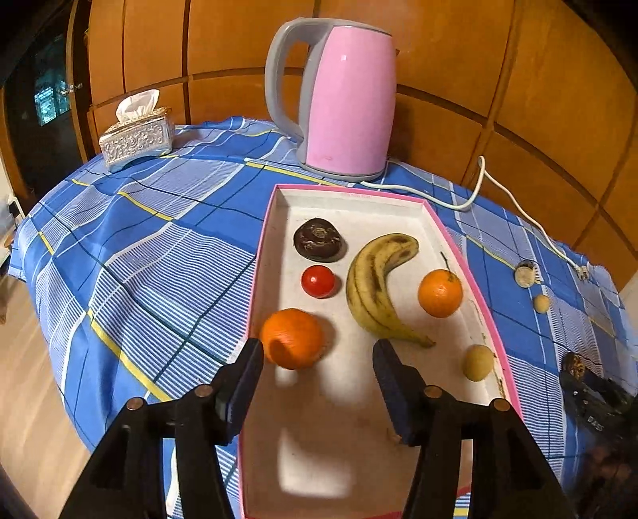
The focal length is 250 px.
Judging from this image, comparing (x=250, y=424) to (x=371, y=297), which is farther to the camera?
(x=371, y=297)

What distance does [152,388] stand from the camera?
13.0 cm

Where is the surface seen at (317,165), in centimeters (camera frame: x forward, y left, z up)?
(32.6, 0.0, 16.1)

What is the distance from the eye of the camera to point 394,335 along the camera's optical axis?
173mm

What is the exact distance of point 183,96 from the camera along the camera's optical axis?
48.2 cm

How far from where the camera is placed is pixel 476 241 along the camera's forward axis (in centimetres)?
28.6

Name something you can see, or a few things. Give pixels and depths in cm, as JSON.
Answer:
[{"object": "orange", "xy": [293, 338], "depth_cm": 13.7}, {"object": "tray", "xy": [279, 224], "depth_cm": 25.0}]

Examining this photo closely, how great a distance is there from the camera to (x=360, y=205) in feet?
0.916

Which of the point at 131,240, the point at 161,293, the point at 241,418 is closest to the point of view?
the point at 241,418

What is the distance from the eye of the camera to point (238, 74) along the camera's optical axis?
42.3 cm

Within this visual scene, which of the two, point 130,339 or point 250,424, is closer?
point 250,424

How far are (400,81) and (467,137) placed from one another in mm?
174

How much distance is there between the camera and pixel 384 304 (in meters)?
0.175

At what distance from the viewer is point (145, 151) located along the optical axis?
1.223ft

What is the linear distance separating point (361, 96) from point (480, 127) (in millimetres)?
291

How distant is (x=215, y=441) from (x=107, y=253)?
24.1cm

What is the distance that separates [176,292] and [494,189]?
1.927 ft

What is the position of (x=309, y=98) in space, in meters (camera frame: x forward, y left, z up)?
(0.260, 0.010, 0.236)
